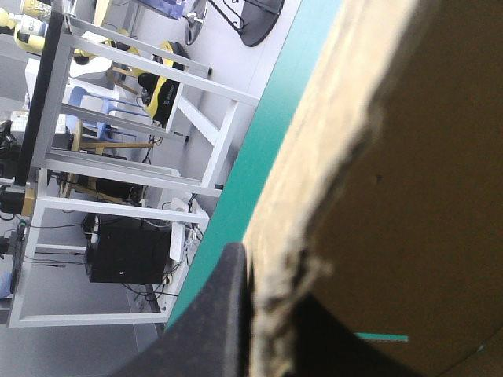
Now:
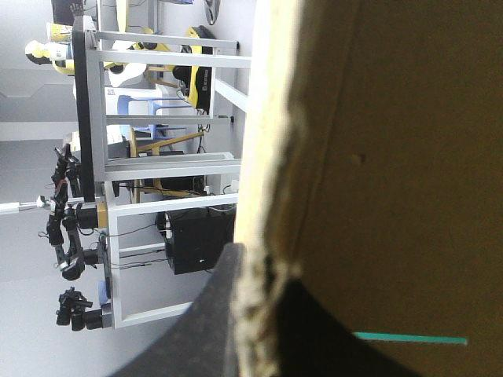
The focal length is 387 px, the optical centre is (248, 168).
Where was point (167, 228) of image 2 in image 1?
[94, 231]
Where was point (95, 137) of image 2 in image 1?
[45, 121]
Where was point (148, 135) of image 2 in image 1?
[94, 134]
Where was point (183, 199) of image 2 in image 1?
[118, 205]
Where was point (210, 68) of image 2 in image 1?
[177, 84]
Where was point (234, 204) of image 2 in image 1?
[170, 221]
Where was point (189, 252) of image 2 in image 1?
[110, 261]
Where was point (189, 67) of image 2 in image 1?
[157, 77]
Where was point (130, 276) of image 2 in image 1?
[40, 275]
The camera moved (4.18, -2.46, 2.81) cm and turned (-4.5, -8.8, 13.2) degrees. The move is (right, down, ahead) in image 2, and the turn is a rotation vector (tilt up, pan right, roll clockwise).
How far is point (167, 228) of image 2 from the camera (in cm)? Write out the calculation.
Same point in image 1: (94, 231)
Lens distortion: small
With the camera's turn undone = (94, 231) rotated by (4.5, 8.8, -13.2) degrees = (174, 223)
Disparity in x = 174 - 167 = 7 px, too small to triangulate
Estimated depth ~ 235.5 cm
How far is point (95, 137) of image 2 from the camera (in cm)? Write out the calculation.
Same point in image 1: (45, 121)
Lens distortion: small
With the camera's turn undone = (45, 121) rotated by (4.5, 8.8, -13.2) degrees = (106, 133)
Disparity in x = 106 - 95 = 11 px
Pixels from centre = 106 - 248 = -142 px
Depth = (focal length * move right - pixels from centre * move ahead) / disparity = (387 * 4.18 - (-142) * 2.81) / 11 = (1617.66 - (-399.02)) / 11 = 2016.68 / 11 = 183.3 cm
